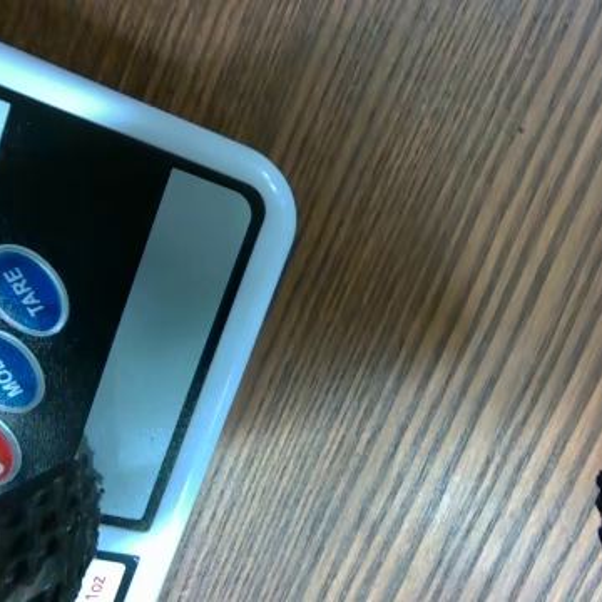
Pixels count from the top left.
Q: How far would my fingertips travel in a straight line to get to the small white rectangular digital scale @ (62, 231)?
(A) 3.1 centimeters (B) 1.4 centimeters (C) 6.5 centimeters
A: (C)
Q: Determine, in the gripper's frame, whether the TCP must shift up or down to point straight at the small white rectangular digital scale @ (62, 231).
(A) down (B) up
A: (B)
